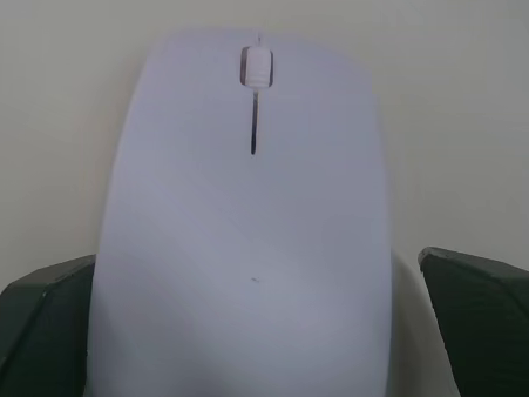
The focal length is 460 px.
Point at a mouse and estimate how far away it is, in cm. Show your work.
Position in the image: (241, 313)
Opposite edges: (99, 244), (390, 256)
Apparent span = √((390 − 99)² + (256 − 244)²) = 291 px
Actual span ≈ 5.6 cm
Depth = focal length × actual span ÷ apparent span = 460 × 5.6 ÷ 291 = 8.9 cm
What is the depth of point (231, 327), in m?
0.080
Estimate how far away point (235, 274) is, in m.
0.084
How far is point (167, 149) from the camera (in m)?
0.097
